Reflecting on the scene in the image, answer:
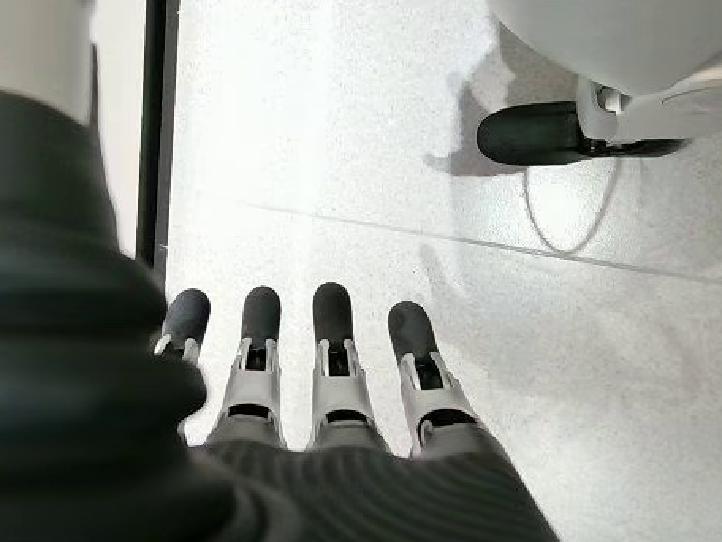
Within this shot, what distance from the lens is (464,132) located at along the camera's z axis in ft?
2.012

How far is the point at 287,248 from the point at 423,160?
218 mm

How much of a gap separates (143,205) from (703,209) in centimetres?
67.3

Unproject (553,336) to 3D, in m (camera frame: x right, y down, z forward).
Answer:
(0.212, 0.070, 0.633)

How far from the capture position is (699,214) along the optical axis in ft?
1.930

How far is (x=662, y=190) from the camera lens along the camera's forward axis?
590mm

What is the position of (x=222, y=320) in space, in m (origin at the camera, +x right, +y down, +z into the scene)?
(-0.203, 0.074, 0.717)

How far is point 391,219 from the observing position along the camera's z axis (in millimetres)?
652

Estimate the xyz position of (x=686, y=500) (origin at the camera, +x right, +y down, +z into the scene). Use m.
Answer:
(0.333, 0.234, 0.637)

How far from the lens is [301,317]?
69.4cm

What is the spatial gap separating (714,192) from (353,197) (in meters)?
0.372

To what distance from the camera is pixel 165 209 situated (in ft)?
2.340

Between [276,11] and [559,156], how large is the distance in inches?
15.90

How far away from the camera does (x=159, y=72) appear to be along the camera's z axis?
2.166 ft

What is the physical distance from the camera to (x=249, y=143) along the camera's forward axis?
67.8 cm

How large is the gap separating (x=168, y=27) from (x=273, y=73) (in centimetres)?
17.3

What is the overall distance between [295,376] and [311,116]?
0.358 meters

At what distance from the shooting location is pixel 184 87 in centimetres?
68.4
